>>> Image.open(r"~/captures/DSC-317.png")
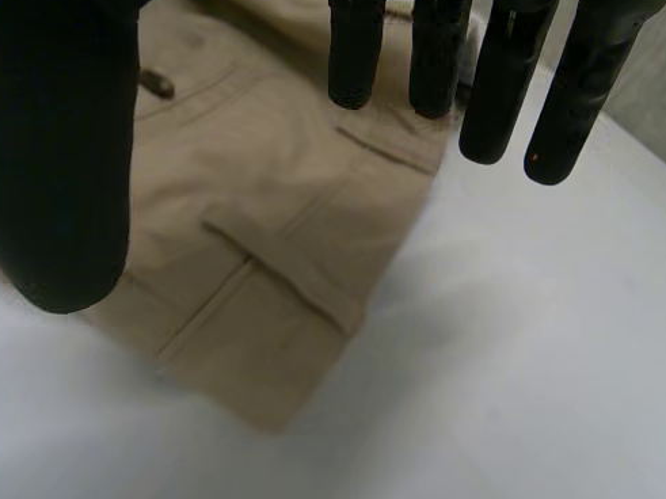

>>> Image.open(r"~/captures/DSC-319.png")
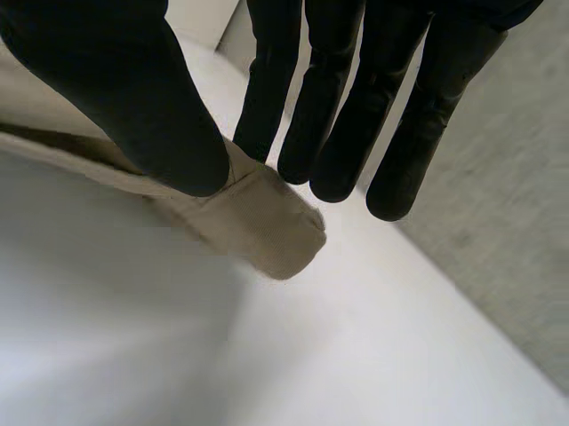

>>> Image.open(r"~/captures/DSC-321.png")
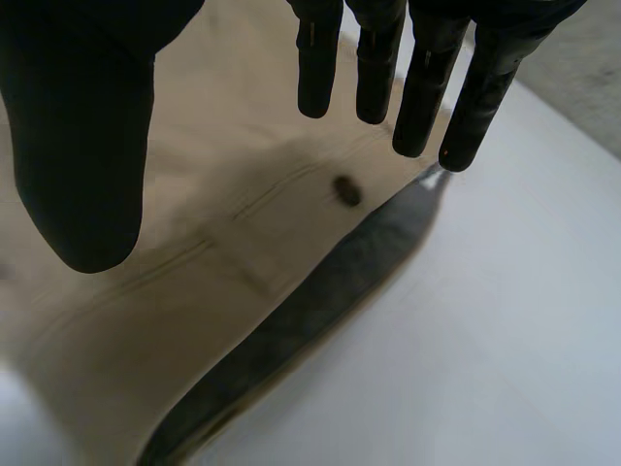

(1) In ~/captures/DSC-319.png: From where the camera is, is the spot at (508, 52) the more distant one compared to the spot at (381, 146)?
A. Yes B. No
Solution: B
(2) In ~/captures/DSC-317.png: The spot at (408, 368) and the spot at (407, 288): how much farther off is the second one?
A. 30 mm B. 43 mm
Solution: A
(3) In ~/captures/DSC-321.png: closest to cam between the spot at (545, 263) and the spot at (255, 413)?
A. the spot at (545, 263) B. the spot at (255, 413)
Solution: B
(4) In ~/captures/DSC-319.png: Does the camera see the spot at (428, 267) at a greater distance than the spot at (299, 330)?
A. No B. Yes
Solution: B
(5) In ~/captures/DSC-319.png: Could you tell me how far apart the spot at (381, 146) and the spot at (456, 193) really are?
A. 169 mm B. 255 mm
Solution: A
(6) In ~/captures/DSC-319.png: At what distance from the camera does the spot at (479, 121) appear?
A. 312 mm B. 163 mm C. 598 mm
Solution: C
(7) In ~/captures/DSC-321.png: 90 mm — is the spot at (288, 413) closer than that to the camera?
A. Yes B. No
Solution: B
